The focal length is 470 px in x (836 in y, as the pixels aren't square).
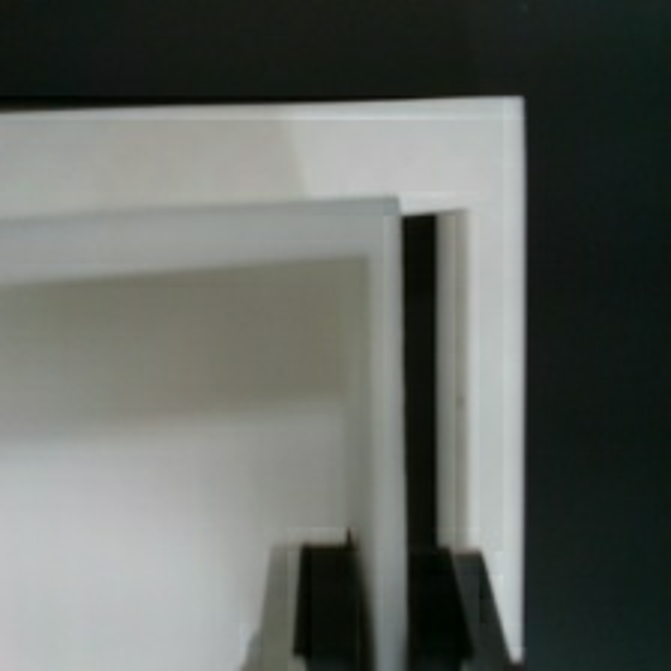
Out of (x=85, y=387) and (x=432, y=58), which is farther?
(x=432, y=58)

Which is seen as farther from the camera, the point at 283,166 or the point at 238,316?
the point at 283,166

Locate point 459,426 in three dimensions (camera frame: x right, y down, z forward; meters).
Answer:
(0.043, 0.019, 0.169)

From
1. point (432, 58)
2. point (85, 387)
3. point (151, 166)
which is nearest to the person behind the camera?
point (85, 387)

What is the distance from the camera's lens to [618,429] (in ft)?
0.67

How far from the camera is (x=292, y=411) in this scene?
0.10m

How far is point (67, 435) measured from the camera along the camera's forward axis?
9.9 centimetres

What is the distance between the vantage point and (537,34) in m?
0.19

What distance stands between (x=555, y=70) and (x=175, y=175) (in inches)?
5.84

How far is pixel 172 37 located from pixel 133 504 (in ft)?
0.34

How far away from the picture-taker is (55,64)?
16.1 cm

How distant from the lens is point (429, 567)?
0.07 meters

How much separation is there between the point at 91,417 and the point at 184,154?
5.9cm

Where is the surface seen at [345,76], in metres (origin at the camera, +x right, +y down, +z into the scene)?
(0.002, -0.054, 0.178)

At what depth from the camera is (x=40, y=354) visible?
0.10m

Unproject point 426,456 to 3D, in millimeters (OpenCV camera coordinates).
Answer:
(35, 29, 192)

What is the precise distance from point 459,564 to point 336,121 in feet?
0.33

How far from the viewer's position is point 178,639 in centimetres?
10.5

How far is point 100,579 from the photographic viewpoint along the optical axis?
0.10 metres

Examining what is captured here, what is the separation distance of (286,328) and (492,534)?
3.88 inches

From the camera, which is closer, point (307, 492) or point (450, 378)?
point (307, 492)

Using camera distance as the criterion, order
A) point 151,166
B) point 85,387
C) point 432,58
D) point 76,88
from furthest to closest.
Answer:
point 432,58
point 76,88
point 151,166
point 85,387
